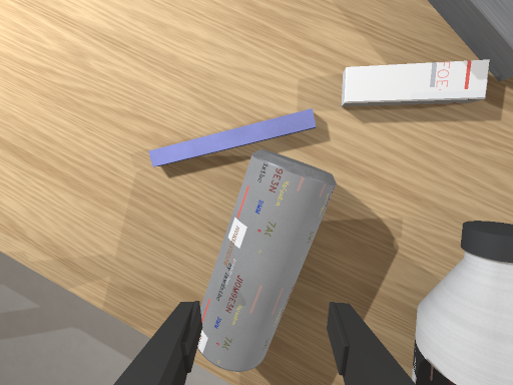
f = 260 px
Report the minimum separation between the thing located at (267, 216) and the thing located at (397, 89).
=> 42 millimeters
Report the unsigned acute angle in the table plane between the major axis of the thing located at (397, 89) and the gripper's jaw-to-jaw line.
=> 1°
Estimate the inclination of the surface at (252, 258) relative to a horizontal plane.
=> 7°
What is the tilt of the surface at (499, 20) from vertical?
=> 89°
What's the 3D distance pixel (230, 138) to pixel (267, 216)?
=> 68 millimeters
